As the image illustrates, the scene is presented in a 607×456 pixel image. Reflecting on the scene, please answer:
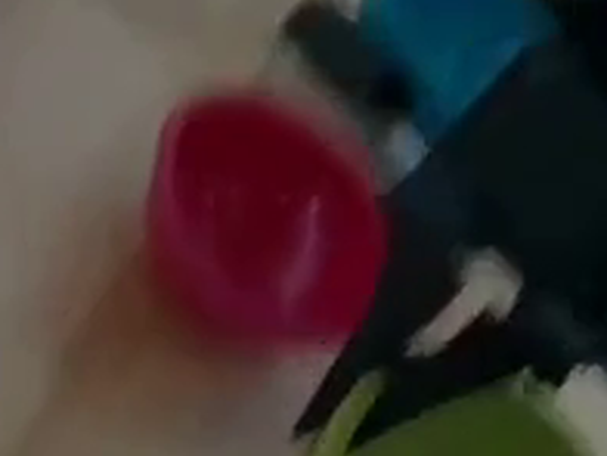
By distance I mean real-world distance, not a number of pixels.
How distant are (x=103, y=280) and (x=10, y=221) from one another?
39 millimetres

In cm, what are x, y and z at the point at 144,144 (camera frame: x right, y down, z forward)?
(-6.6, -3.3, 43.6)

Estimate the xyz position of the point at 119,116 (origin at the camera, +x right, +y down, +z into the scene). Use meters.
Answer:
(-0.076, -0.045, 0.435)

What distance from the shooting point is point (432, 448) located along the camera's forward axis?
30.3 cm

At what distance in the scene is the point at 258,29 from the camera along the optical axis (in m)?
0.532

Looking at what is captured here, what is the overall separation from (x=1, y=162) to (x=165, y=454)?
0.403ft

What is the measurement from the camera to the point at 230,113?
40.7 cm

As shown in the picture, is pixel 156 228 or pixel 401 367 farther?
pixel 156 228

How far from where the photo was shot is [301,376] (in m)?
0.425

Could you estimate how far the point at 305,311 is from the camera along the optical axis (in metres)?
0.411

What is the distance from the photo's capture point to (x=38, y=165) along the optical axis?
1.293 ft

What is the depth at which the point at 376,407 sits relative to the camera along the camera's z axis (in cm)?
28.1

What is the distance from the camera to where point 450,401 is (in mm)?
298

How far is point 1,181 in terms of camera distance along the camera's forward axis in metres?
0.380

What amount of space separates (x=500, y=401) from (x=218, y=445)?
4.88 inches

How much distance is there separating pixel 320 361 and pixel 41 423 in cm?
13.7

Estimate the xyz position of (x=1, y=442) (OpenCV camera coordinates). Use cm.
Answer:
(-9.7, 6.9, 32.5)

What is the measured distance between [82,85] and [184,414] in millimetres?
145

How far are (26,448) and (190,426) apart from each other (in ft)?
0.218
